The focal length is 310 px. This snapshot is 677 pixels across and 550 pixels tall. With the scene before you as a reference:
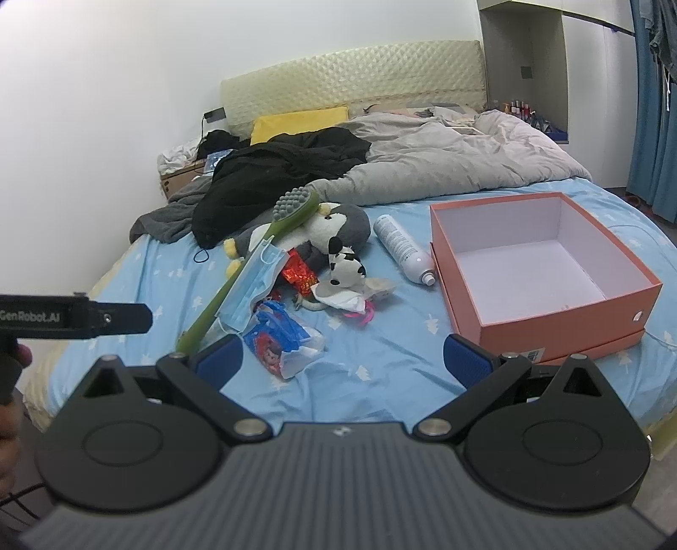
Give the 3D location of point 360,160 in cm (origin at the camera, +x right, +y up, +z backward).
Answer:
(5.5, 33.2, -99.0)

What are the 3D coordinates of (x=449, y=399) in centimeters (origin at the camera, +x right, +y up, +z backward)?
(13.8, -17.9, -36.9)

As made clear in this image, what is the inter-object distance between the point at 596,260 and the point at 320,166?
767 mm

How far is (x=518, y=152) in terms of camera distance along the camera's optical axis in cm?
97.2

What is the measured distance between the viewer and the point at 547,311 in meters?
0.45

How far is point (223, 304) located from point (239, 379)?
0.491 feet

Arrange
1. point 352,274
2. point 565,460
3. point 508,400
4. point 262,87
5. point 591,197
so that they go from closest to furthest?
point 565,460
point 508,400
point 352,274
point 591,197
point 262,87

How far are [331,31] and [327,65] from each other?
0.905ft

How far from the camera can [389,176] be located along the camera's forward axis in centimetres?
84.6

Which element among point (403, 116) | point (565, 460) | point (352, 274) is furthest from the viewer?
point (403, 116)

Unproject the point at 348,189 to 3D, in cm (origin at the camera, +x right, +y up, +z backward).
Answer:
(1.4, 20.2, -85.1)

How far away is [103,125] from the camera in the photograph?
50.04 inches

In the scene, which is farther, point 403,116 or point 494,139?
point 403,116

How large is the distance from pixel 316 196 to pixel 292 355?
1.151ft

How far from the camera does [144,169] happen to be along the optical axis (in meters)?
1.69

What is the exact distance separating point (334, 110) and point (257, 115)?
54.8 centimetres

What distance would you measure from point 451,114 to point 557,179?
72.0cm

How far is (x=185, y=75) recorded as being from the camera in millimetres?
1857

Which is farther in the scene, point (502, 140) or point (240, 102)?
point (240, 102)

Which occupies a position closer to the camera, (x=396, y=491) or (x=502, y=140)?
(x=396, y=491)

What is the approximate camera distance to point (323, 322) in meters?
0.54

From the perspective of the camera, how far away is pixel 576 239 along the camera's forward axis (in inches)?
20.09

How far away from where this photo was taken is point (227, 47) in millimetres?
1766
